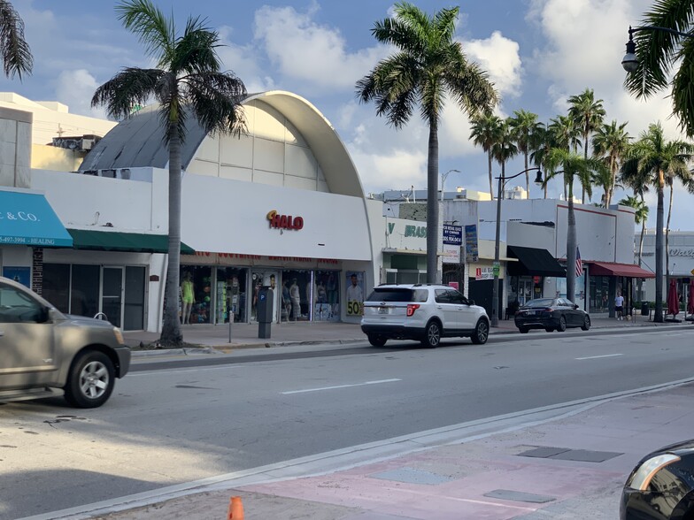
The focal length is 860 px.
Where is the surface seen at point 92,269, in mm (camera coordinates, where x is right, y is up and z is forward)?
(-7725, -282, 26047)

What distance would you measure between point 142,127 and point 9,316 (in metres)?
23.1

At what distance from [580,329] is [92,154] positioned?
77.9ft

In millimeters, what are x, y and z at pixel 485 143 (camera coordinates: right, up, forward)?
(9328, 7838, 57781)

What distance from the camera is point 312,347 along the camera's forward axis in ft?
82.6

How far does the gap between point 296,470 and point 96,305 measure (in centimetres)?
1899

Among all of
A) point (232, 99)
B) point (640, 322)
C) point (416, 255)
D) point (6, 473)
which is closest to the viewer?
point (6, 473)

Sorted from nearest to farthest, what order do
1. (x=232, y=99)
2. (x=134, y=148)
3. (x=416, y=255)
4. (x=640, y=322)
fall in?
1. (x=232, y=99)
2. (x=134, y=148)
3. (x=416, y=255)
4. (x=640, y=322)

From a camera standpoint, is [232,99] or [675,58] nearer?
[675,58]

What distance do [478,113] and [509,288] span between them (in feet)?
55.5

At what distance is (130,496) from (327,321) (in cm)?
2960

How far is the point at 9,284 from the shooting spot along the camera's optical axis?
1068 centimetres

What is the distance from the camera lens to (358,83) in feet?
113

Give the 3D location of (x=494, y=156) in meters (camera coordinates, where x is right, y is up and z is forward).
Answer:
(9.89, 6.92, 57.56)

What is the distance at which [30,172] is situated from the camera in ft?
76.3

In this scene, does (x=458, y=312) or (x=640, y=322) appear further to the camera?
(x=640, y=322)

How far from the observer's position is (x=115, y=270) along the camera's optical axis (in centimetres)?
2672

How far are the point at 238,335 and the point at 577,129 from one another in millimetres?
34458

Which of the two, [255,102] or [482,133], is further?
[482,133]

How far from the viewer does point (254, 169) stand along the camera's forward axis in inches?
1332

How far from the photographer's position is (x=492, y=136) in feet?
187

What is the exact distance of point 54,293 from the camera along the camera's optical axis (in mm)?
25047

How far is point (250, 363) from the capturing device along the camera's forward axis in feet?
62.6
